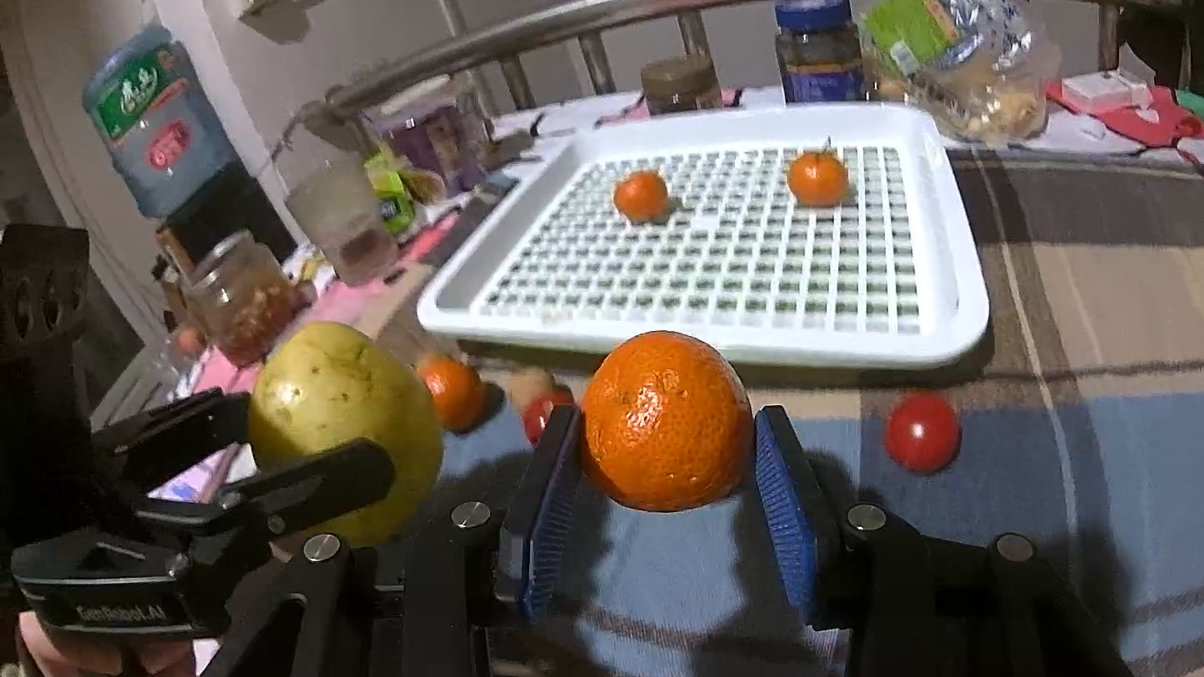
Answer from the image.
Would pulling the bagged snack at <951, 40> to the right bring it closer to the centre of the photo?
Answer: no
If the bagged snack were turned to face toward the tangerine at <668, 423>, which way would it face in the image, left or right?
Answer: left
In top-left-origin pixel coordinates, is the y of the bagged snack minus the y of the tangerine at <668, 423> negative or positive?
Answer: negative
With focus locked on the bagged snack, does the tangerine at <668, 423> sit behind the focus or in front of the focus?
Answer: in front of the focus
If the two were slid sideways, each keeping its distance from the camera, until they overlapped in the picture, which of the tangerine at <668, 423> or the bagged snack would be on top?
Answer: the tangerine
